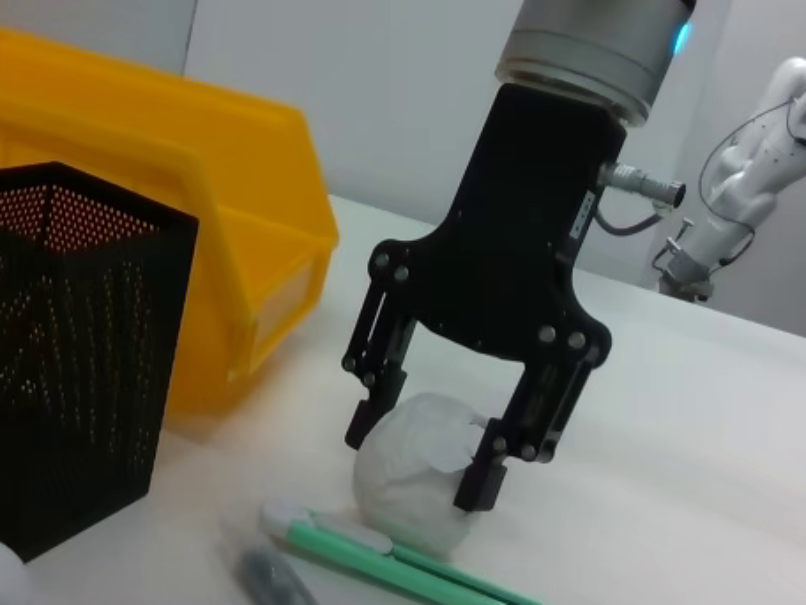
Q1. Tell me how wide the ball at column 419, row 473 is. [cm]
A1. 4.0 cm

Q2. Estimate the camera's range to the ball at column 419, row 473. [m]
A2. 0.383 m

